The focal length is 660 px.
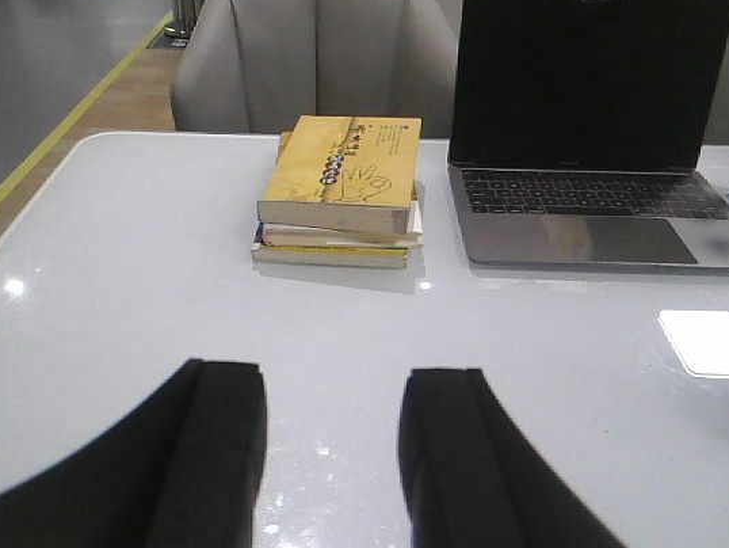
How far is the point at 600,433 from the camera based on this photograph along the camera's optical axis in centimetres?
49.4

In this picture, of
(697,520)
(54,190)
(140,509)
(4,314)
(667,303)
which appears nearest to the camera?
(140,509)

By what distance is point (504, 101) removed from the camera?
2.576ft

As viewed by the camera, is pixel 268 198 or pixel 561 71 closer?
pixel 268 198

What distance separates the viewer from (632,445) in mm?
486

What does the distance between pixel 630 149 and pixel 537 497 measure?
80.9 cm

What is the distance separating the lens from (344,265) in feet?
2.135

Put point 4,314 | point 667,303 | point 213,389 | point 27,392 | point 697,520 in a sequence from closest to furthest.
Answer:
point 213,389, point 697,520, point 27,392, point 4,314, point 667,303

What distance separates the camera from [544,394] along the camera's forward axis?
0.523 m

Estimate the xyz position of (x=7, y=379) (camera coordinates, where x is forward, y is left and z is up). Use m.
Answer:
(0.512, 0.277, -0.081)

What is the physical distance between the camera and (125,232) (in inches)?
26.97

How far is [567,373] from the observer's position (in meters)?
0.542

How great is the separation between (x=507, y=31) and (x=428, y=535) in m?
0.749

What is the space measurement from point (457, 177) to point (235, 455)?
0.728 m

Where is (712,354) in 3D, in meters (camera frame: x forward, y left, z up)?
(0.568, -0.287, -0.066)

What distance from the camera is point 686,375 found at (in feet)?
1.795

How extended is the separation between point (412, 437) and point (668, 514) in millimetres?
411

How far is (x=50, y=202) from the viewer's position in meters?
0.726

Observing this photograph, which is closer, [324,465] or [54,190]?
[324,465]

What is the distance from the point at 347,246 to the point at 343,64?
1.884 ft

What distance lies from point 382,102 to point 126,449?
1.098 metres

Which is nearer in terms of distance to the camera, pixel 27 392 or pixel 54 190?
pixel 27 392

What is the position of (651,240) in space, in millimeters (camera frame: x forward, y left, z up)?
(690, -290, 34)
